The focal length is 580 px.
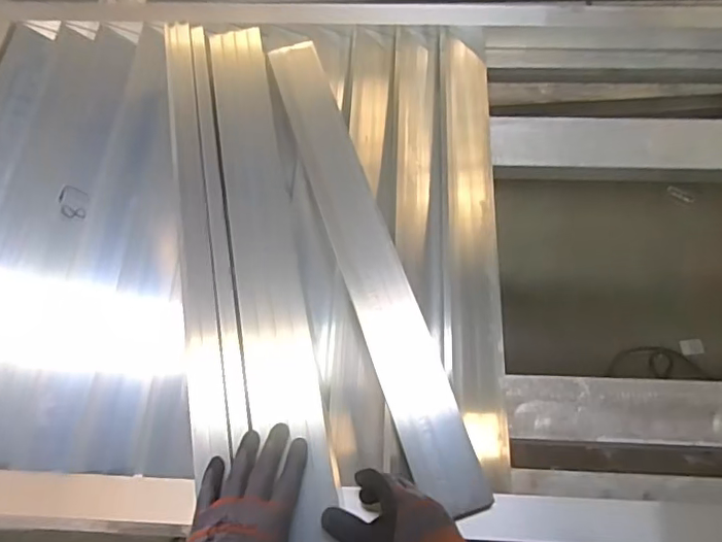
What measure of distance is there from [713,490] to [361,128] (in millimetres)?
703

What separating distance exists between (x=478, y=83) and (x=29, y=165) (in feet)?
2.424

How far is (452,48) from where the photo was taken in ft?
3.223

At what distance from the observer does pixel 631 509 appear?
27.25 inches

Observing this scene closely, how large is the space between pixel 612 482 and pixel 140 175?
804mm

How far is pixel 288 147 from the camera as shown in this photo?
90.4cm

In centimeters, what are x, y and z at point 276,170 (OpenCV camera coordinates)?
(-11.7, -13.9, 80.0)

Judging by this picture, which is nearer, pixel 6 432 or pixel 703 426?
pixel 6 432

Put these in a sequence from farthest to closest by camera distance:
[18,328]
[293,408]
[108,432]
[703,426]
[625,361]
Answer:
[625,361] → [703,426] → [18,328] → [108,432] → [293,408]

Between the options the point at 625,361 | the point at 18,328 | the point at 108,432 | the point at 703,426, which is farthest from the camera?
the point at 625,361

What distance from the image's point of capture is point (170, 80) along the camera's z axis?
86.3cm

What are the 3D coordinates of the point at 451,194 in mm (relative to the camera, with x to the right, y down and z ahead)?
(134, -113, 852)

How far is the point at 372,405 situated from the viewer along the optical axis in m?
0.748

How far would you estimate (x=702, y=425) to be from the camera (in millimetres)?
882

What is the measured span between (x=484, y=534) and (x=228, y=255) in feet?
1.571

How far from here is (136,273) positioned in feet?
2.748

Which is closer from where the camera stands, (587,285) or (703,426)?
(703,426)

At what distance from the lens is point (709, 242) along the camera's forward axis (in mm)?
1582

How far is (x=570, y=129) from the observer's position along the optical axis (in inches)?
38.54

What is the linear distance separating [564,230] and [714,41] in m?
0.734

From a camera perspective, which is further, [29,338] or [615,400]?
[615,400]

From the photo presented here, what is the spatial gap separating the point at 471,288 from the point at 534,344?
1.035 metres

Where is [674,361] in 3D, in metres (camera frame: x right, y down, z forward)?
(0.847, 0.244, 1.559)
